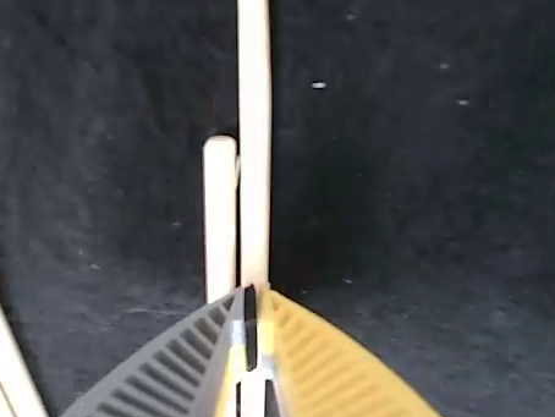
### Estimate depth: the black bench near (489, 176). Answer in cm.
11.2

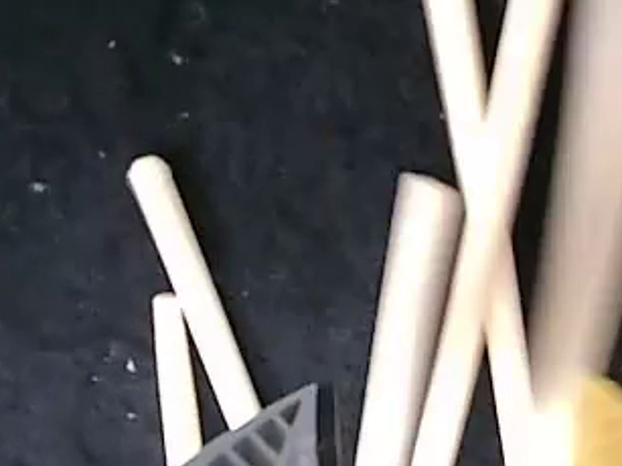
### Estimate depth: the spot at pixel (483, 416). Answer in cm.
13.8

